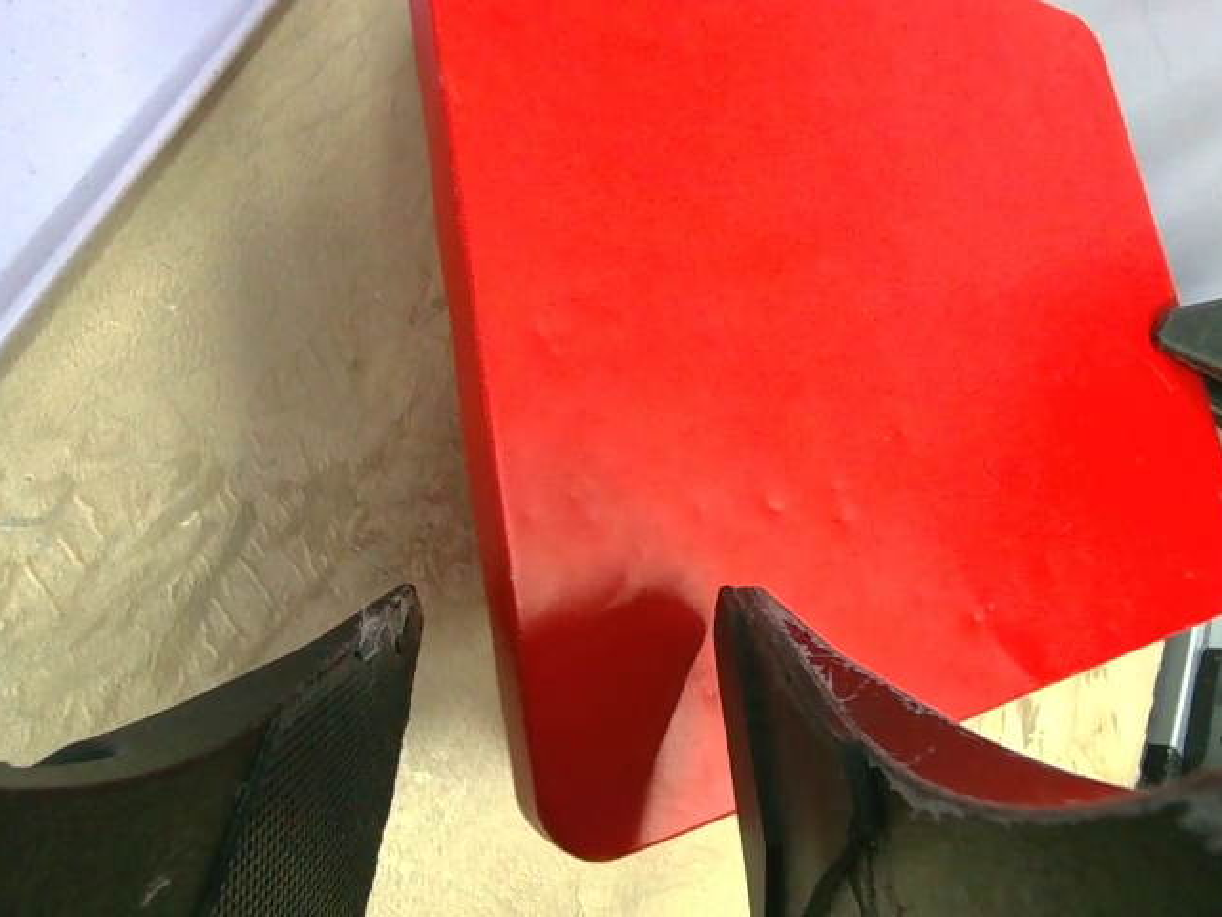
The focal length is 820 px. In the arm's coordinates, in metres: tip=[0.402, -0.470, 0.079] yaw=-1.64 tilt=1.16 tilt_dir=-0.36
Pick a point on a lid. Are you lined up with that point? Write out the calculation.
Lid: at (820, 325)
Spot straight below the gripper: (586, 605)
Gap right in the image: about 0.049 m
Gap up in the image: about 0.062 m
Image right, in the arm's axes = (cos(yaw), sin(yaw)) = (cos(-1.64), sin(-1.64)) = (-0.069, -0.998)
Image up, in the arm's axes = (-sin(yaw), cos(yaw)) = (0.998, -0.069)
Move = gap right * image right + gap up * image up = 0.049 * (-0.069, -0.998) + 0.062 * (0.998, -0.069) = (0.058, -0.053) m
New position = tip + move = (0.402, -0.470) + (0.058, -0.053) = (0.460, -0.523) m
Distance to move = sqrt(0.058^2 + (-0.053)^2) = 0.079 m
Lined up (within 0.02 m)? 0.079 >= 0.02, so no
